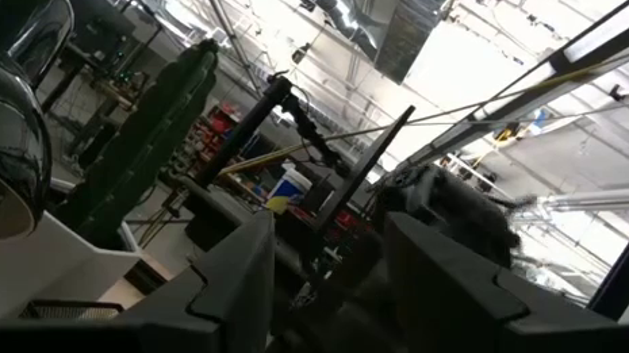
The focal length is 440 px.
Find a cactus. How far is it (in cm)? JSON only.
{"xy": [103, 198], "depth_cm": 43.2}
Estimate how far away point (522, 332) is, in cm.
5.4
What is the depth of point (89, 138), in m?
3.629
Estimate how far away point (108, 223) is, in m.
0.451
